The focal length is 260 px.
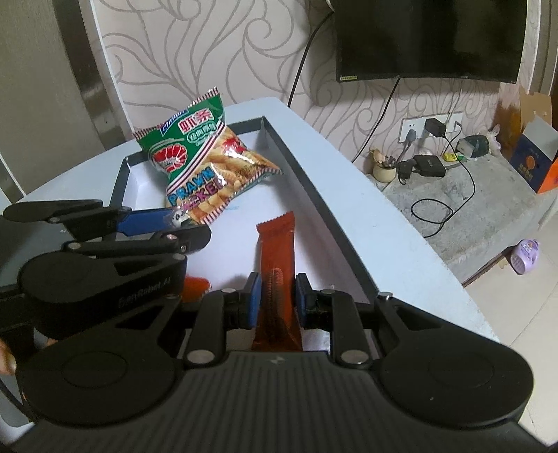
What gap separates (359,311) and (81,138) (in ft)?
1.846

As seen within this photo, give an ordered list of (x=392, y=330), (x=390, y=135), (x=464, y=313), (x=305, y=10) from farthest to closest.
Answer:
(x=390, y=135), (x=305, y=10), (x=464, y=313), (x=392, y=330)

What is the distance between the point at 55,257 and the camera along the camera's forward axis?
8.6 centimetres

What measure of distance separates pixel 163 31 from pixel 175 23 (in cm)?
2.8

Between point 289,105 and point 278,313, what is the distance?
53.4 centimetres

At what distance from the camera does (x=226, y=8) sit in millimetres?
372

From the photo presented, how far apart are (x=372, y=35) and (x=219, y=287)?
550 millimetres

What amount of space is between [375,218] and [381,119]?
0.586 metres

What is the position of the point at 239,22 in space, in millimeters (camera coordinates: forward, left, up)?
(402, 76, 390)

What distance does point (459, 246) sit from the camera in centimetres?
58.7

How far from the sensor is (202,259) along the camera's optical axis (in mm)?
200

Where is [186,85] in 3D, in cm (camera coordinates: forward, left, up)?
(46.3, 18.9, 27.8)

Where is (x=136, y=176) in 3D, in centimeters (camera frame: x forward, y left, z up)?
(27.1, 16.7, 5.1)

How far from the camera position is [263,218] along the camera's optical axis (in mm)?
225

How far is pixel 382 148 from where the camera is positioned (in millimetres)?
759

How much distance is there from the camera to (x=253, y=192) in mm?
249

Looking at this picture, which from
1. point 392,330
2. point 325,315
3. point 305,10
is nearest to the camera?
point 392,330

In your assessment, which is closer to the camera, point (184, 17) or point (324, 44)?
point (184, 17)

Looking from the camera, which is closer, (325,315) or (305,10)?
(325,315)

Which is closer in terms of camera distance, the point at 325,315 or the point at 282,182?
the point at 325,315

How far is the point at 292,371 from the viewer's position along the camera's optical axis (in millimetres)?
51

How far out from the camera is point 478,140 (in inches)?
31.91

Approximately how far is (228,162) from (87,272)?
14.9 cm
